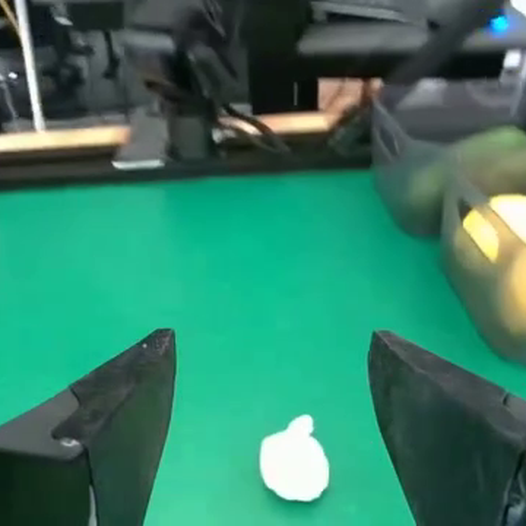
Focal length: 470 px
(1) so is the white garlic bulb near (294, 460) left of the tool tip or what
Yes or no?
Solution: No.
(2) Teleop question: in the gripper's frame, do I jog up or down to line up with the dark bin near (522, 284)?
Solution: down
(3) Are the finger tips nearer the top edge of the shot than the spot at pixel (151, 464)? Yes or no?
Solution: Yes.
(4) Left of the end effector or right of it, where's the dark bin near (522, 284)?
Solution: right
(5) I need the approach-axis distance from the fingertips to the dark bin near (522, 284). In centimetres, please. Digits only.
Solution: 14.3
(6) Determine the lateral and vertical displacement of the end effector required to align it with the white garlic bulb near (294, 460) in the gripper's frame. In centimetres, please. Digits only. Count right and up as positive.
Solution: 1.7, -10.0
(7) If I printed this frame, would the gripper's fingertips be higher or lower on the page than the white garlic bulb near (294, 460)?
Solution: Higher.
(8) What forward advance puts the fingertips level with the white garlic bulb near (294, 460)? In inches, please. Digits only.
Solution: 3.0
